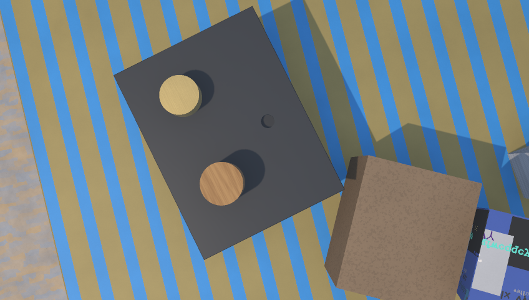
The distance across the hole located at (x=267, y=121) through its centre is 0.01 m.
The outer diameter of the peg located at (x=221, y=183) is 0.03 m.
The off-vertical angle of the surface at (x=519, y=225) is 75°.
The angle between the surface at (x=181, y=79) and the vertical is 90°.
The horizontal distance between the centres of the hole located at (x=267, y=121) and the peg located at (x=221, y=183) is 0.06 m.
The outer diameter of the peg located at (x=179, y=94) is 0.03 m.
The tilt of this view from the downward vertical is 2°.
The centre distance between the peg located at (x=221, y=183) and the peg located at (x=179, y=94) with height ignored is 0.07 m.
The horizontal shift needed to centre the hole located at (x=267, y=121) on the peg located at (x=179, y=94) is 0.06 m.
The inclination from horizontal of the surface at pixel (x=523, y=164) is 90°.
